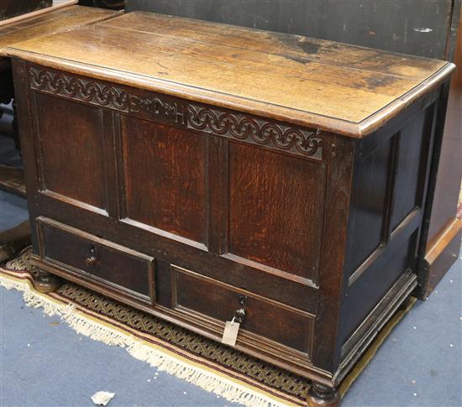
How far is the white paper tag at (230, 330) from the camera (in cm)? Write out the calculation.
Edges: (233, 317), (227, 345)
Real size ≈ 7.6 cm
Apparent size = sqrt((233 - 227)^2 + (345 - 317)^2) = 29 px
Focal length ≈ 740 px
Distance = focal length * real size / apparent size = 740 * 7.6 / 29 = 193.9 cm
